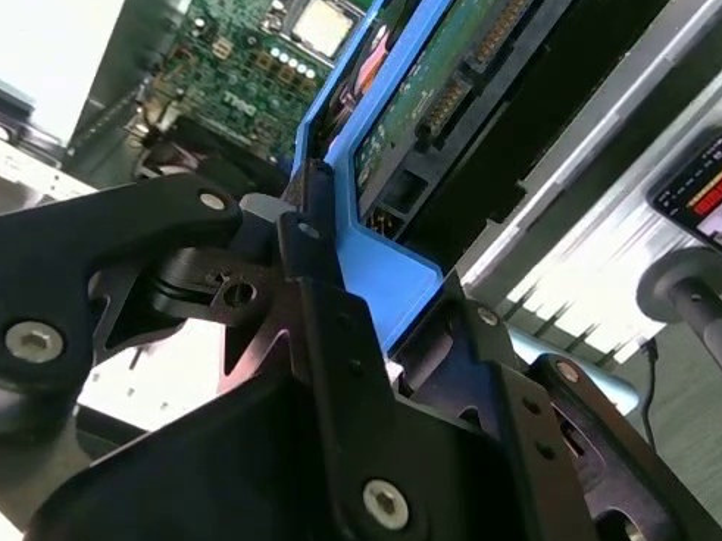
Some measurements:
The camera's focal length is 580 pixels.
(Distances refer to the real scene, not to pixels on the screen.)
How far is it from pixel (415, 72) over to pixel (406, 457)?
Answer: 4.1 inches
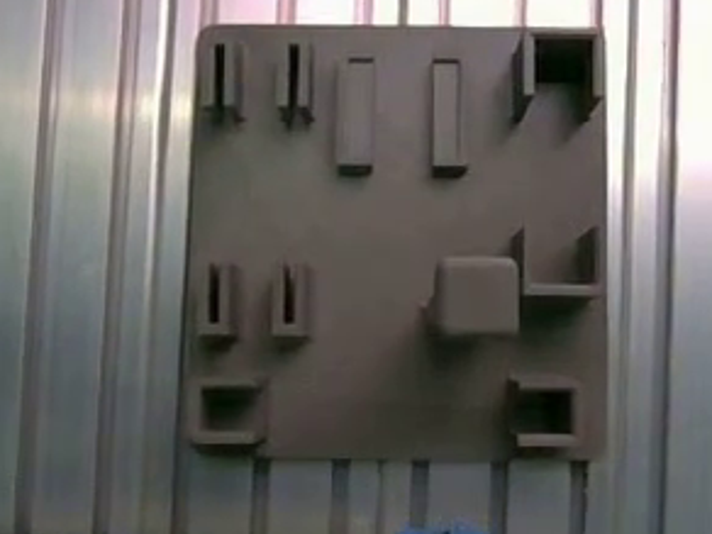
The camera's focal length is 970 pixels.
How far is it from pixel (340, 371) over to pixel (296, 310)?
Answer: 1.5 inches
